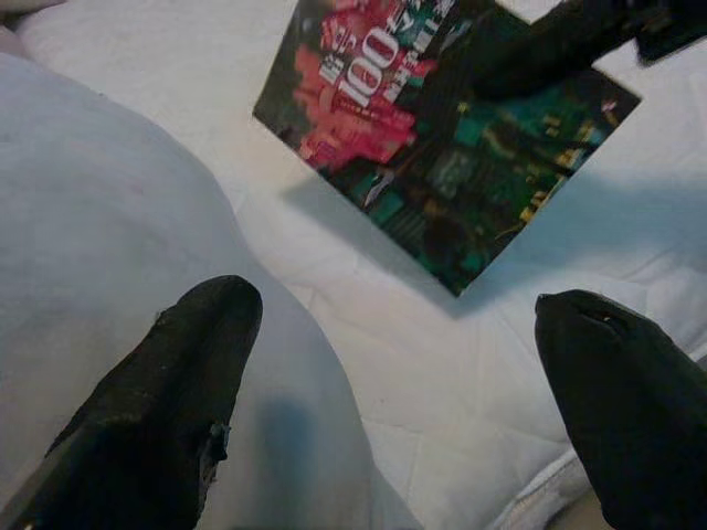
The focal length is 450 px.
> Report the depth value at the book at (442, 133).
26 cm
> How much distance separates the camera from the point at (370, 250)?
34 cm
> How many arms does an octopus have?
An octopus has eight arms.
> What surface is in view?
It is a white quilted surface, like a bed or mattress pad.
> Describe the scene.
A book with a dark green and red cover, with a large white "100" on it, is tilted above white quilted bedding. A smooth, rounded pale grey fabric shape fills the left side. Two black gripper fingers reach in from the bottom corners, and another dark object extends over the book from the top right.
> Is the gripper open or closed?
The gripper is open, with its two black fingers at the bottom spread wide apart.
> What distance is there between the point at (189, 209) and the book at (442, 133)?
15 cm
> Nearer to camera: the point at (312, 41), or the point at (149, 395)?
the point at (149, 395)
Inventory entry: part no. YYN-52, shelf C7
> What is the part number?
YYN-52
